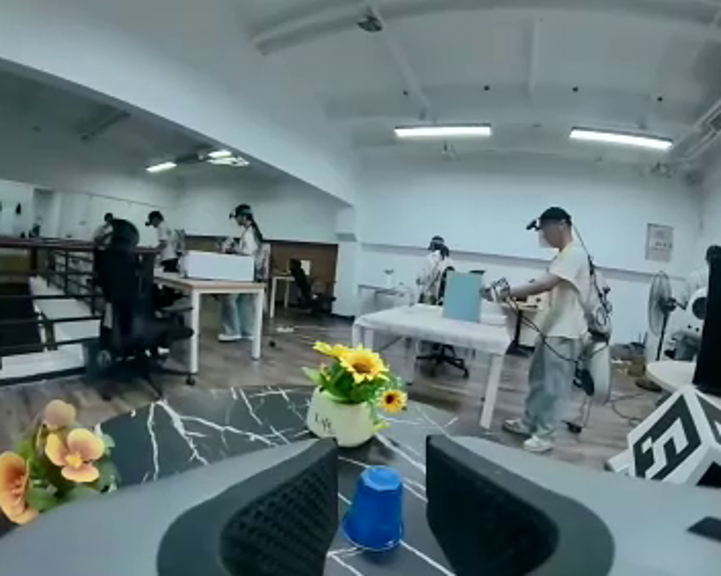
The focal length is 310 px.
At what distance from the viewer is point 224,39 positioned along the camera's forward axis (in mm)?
2729

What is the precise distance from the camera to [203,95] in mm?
2729

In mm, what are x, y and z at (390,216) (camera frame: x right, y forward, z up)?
(520, 5392, 1275)

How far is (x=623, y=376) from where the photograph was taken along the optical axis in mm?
3509

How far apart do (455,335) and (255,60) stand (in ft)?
12.513

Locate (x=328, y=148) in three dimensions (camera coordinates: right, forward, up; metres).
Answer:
(-0.522, 4.725, 2.233)

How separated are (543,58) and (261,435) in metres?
4.251

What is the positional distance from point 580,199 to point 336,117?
4.081m

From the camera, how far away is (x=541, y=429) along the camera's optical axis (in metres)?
1.809

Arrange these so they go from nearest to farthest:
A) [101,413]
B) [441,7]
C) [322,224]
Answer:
[101,413] < [441,7] < [322,224]

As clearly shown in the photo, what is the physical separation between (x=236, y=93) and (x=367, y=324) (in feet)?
10.192

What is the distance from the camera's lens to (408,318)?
6.350 feet

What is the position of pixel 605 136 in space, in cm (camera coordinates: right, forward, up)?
(292.5, 289.7, 184.8)

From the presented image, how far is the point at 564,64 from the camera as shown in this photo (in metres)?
2.698

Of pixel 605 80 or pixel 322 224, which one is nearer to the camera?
pixel 605 80

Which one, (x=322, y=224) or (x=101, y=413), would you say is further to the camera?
(x=322, y=224)

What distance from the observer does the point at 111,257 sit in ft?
5.472

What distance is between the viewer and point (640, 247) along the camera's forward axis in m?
3.857

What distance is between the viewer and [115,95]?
6.488ft

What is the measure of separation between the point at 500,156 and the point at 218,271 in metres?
4.572

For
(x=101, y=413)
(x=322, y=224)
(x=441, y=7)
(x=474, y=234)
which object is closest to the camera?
(x=101, y=413)

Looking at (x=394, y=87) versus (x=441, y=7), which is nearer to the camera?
(x=441, y=7)

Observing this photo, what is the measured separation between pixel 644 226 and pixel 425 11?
4516 millimetres
